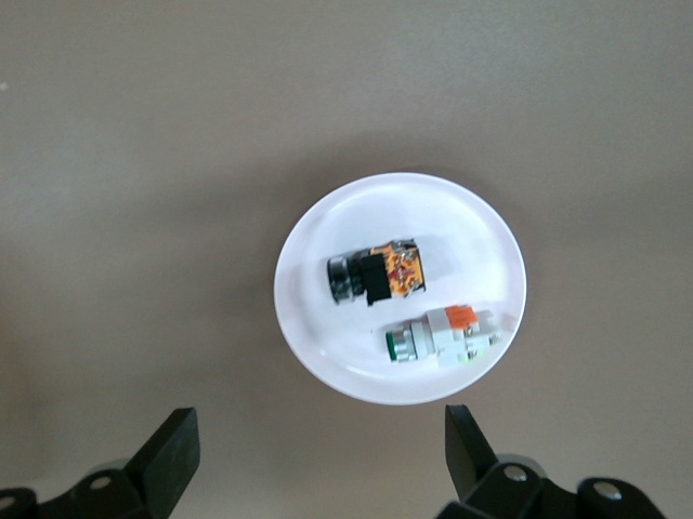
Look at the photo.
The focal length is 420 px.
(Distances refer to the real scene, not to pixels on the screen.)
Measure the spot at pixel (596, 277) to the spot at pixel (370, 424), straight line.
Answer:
approx. 22.0 cm
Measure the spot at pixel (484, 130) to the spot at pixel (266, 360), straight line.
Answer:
approx. 24.7 cm
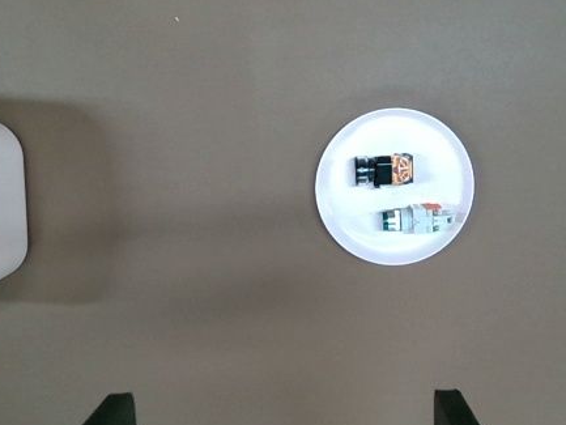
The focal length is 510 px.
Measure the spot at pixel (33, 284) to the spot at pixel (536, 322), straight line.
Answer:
approx. 64.2 cm
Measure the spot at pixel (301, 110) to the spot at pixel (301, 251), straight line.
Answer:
approx. 17.1 cm
